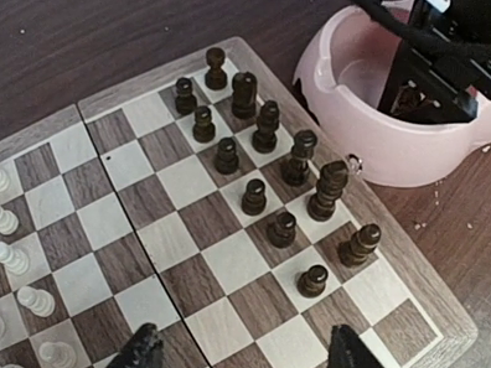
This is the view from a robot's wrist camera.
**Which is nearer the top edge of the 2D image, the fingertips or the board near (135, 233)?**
the board near (135, 233)

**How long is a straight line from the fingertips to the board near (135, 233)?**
16.4 cm

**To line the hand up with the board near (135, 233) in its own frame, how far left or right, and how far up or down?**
6.7 cm to the left, then 7.2 cm down

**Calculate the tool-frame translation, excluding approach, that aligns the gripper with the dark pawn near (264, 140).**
1.2 cm to the right, then 3.1 cm down

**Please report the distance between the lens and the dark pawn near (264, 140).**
26.9 cm

